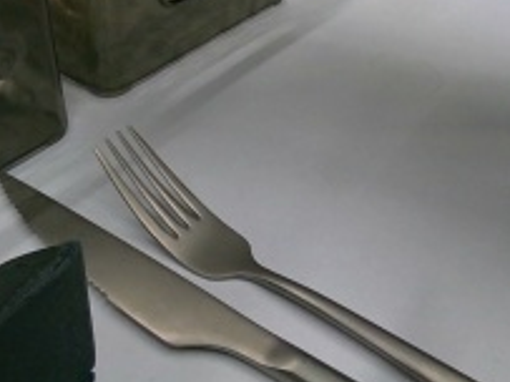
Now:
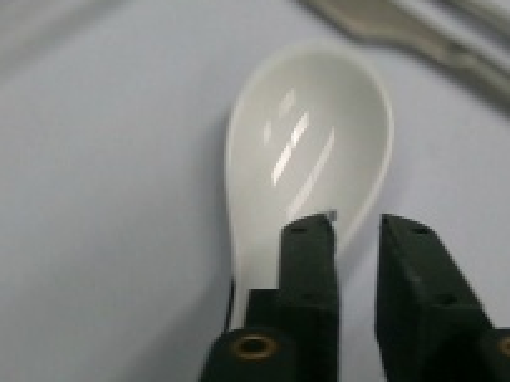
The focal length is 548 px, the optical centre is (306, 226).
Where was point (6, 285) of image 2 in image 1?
out of view
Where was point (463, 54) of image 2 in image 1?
[285, 354]
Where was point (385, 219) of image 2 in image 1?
out of view
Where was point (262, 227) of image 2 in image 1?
out of view
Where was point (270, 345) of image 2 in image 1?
on the gripper
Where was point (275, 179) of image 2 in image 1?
out of view
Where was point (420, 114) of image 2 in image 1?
out of view
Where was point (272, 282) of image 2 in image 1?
out of view
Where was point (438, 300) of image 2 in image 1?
on the gripper
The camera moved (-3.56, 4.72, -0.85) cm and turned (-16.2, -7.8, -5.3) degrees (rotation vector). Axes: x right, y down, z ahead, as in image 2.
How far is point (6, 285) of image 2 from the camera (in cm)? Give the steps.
Same point in image 1: out of view, so can't triangulate
Depth ≈ 13.3 cm
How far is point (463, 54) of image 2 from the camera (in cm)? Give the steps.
Same point in image 1: (285, 354)
Lens distortion: small
Without the rotation = (285, 354) rotated by (16.2, 7.8, 5.3) degrees = (355, 198)
Parallax in y = 198 − 54 = 144 px
Pixels from centre = 198 − 226 = -28 px
Depth = (focal length × move down − pixels from centre × move ahead) ÷ parallax = (548 × 4.72 − (-28) × (-0.85)) ÷ 144 = (2586.56 − 23.8) ÷ 144 = 2562.76 ÷ 144 = 17.8 cm
